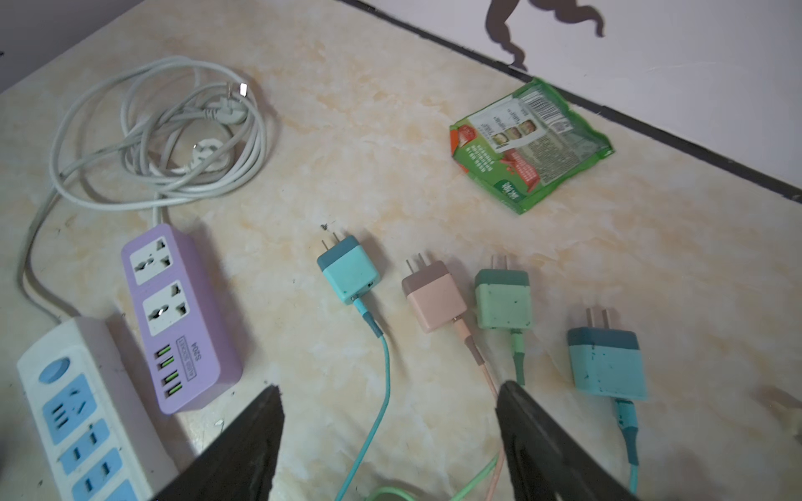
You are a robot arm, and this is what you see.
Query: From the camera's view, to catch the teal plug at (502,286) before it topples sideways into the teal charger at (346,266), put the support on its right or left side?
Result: left
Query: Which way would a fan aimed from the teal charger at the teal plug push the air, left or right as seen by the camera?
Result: right
